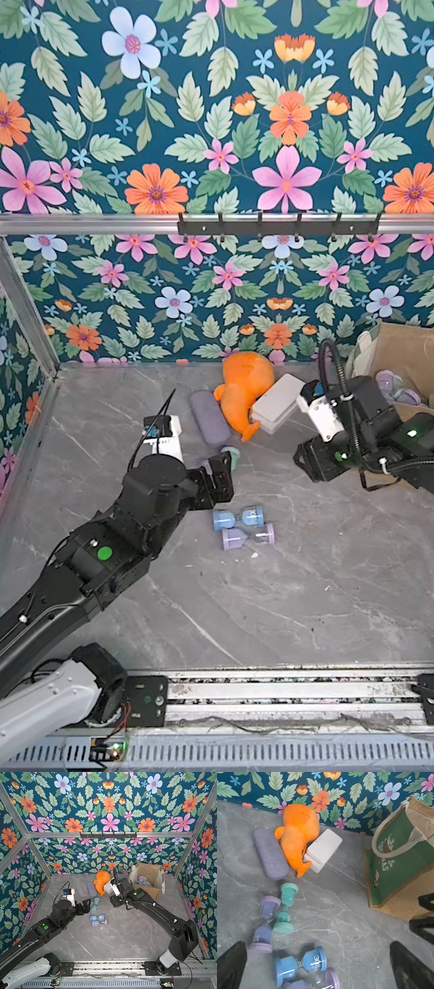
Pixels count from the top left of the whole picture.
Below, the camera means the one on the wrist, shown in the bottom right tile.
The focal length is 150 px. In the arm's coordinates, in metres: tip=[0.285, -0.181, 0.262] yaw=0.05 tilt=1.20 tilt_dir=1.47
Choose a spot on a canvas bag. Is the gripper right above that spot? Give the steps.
Canvas bag: at (412, 874)
Going straight down, the gripper lands at: (269, 981)
Offset right in the image ~ 0.269 m
Offset up in the image ~ 0.187 m
Image right, in the arm's axes = (cos(yaw), sin(yaw)) = (cos(0.05), sin(0.05)) = (0.999, 0.050)
Image up, in the arm's axes = (-sin(yaw), cos(yaw)) = (-0.050, 0.999)
Move = offset right * image right + offset up * image up = 0.269 * (0.999, 0.050) + 0.187 * (-0.050, 0.999) = (0.259, 0.200) m
Goal = tip + move = (0.285, -0.181) + (0.259, 0.200) = (0.544, 0.019) m
Distance to move = sqrt(0.259**2 + 0.200**2) = 0.327 m
Lined up (within 0.02 m)? 0.327 >= 0.02, so no
